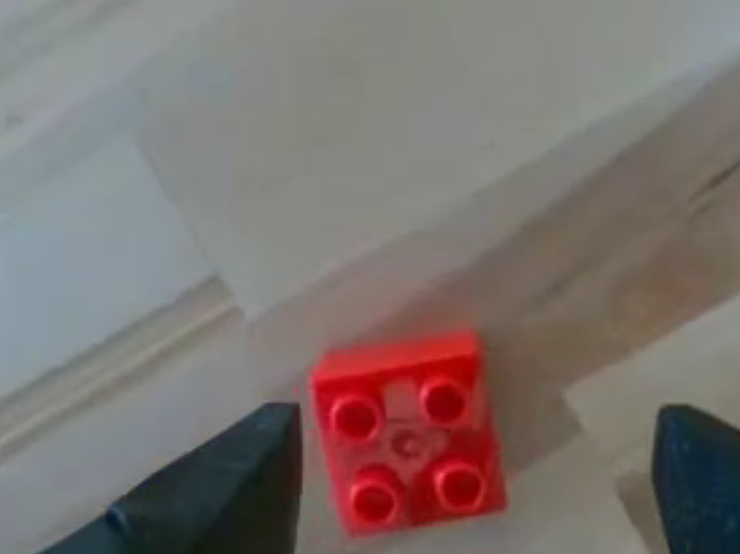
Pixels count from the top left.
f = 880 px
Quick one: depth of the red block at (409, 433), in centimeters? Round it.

16 centimeters.

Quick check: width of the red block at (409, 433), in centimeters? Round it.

3 centimeters.

